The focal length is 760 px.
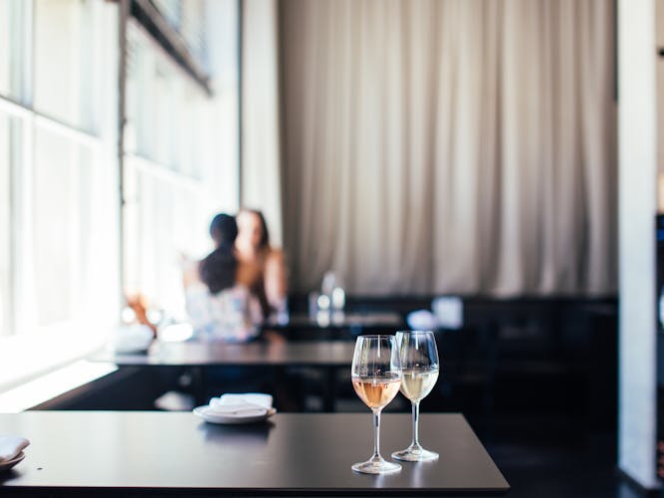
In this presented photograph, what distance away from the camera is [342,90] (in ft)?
21.1

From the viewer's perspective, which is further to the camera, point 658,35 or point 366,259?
point 366,259

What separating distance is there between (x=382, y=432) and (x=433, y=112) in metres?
5.11

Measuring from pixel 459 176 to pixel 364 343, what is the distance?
5.20 metres

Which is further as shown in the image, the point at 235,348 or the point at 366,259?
the point at 366,259

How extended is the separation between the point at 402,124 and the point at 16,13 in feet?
13.4

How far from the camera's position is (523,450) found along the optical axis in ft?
15.7

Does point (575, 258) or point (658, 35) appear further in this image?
point (575, 258)

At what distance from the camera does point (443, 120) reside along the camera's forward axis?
638cm

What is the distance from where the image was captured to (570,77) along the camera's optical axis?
20.7ft

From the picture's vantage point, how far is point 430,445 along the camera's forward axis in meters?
1.51

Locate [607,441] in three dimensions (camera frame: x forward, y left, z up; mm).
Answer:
(5115, -1873, -1309)

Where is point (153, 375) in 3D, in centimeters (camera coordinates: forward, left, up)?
(334, 78, -56)

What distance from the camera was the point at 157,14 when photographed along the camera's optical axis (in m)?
4.02

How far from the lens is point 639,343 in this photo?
12.5ft

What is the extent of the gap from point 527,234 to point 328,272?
5.60 ft

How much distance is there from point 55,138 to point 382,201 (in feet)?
12.1

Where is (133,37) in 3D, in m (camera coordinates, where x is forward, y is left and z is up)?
(3.97, 1.04, 1.11)

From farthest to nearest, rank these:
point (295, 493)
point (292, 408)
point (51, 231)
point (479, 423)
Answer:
point (479, 423)
point (292, 408)
point (51, 231)
point (295, 493)

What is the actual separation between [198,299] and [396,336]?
253 centimetres

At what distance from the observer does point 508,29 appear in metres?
6.34

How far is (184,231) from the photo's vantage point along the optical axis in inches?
206

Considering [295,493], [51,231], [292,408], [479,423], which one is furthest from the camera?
[479,423]
